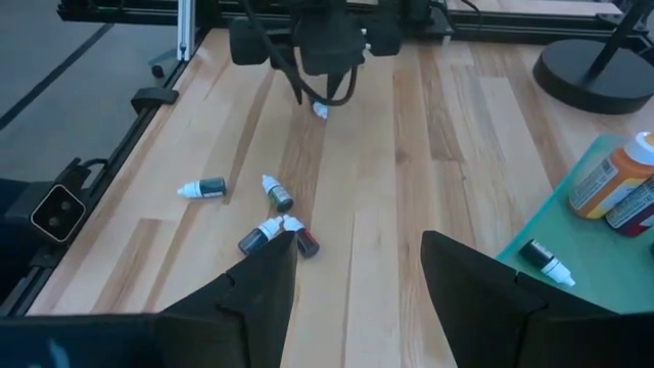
Prompt: If the camera pans right, does the small bottle located at (x=625, y=169) leave the frame later or earlier than whatever is at the centre right now?
Response: later

Prompt: Should a planner that only sees the left half of the picture be able to grasp the small bottle located at (x=625, y=169)?
Response: no

